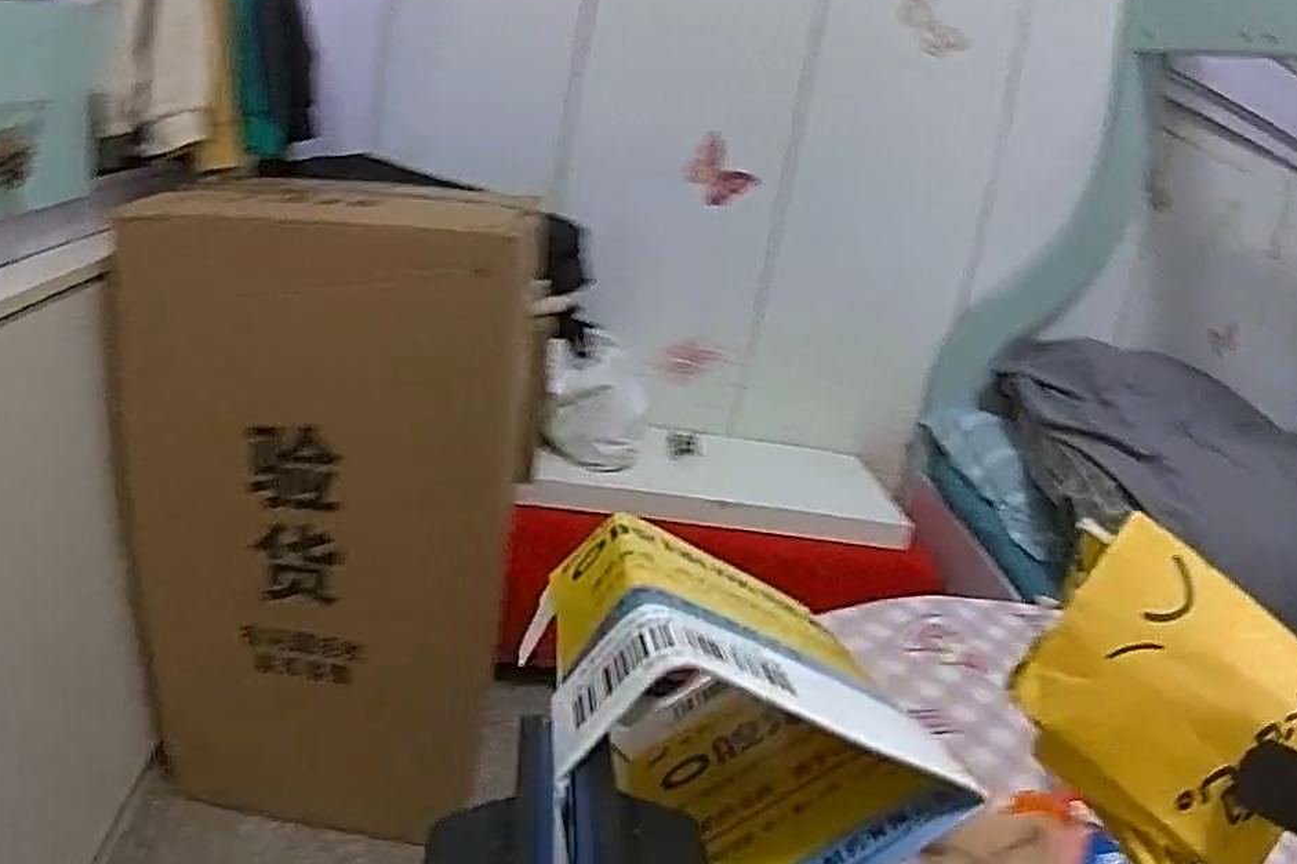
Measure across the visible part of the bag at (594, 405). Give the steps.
True size: about 22.5 cm
Endpoints: (592, 468), (598, 333)
Apparent size = sqrt((598 - 592)^2 + (468 - 333)^2) = 135 px
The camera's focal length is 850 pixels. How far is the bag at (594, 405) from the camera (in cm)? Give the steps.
Depth = focal length * true size / apparent size = 850 * 22.5 / 135 = 141.7 cm
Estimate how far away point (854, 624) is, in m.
0.450
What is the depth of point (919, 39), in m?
1.232
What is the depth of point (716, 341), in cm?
151.4
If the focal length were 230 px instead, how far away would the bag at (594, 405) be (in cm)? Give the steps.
Depth = focal length * true size / apparent size = 230 * 22.5 / 135 = 38.3 cm
